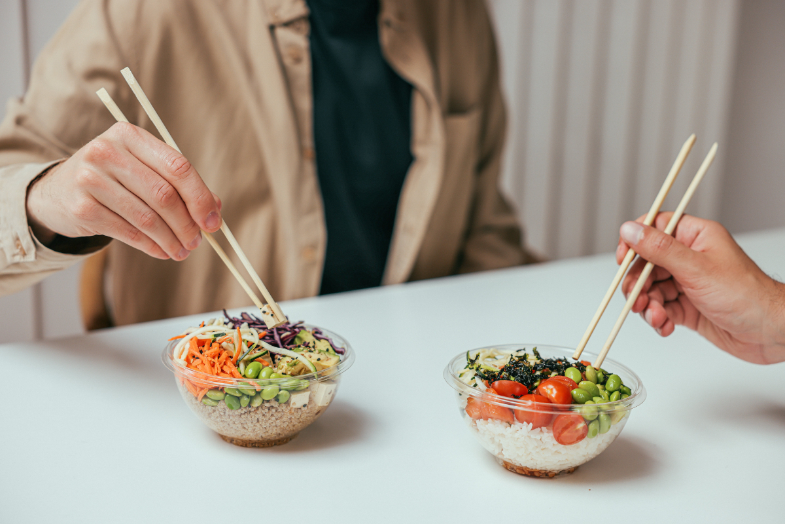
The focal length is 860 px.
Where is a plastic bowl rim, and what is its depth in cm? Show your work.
Location: (528, 405)
Edge pixels: (443, 374), (644, 390)
Size in pixels = √((644 - 443)² + (390 - 374)²) = 202 px
Actual size ≈ 14.9 cm
Depth = focal length × actual size / size in pixels = 860 × 14.9 / 202 = 63.4 cm
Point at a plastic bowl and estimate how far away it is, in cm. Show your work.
Location: (541, 440)
Edge pixels: (462, 416), (627, 421)
Size in pixels = √((627 - 462)² + (421 - 416)²) = 165 px
Actual size ≈ 12.1 cm
Depth = focal length × actual size / size in pixels = 860 × 12.1 / 165 = 63.1 cm
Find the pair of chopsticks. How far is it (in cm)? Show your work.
Location: (272, 306)
Edge pixels: (122, 72), (279, 324)
Size in pixels = √((279 - 122)² + (324 - 72)²) = 297 px
Actual size ≈ 23.9 cm
Depth = focal length × actual size / size in pixels = 860 × 23.9 / 297 = 69.2 cm
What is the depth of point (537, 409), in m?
0.607
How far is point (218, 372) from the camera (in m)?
0.645
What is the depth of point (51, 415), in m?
0.722
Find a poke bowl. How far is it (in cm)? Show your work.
Location: (541, 405)
Edge pixels: (455, 393), (628, 416)
Size in pixels = √((628 - 455)² + (416 - 393)²) = 175 px
Actual size ≈ 12.9 cm
Depth = focal length × actual size / size in pixels = 860 × 12.9 / 175 = 63.4 cm
